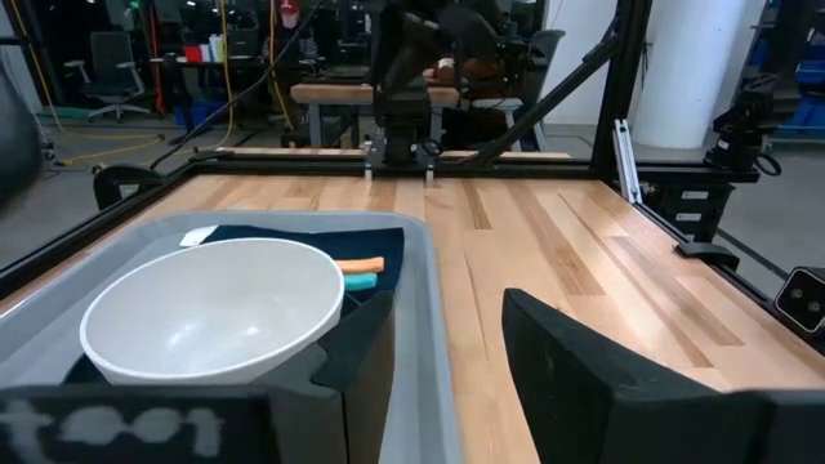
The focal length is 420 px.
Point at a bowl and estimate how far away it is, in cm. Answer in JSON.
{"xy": [208, 316], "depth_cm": 30.8}
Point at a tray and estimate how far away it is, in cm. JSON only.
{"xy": [41, 349], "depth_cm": 32.8}
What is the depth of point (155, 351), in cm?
26.9
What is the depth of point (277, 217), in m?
0.533
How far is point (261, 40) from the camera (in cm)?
372.9
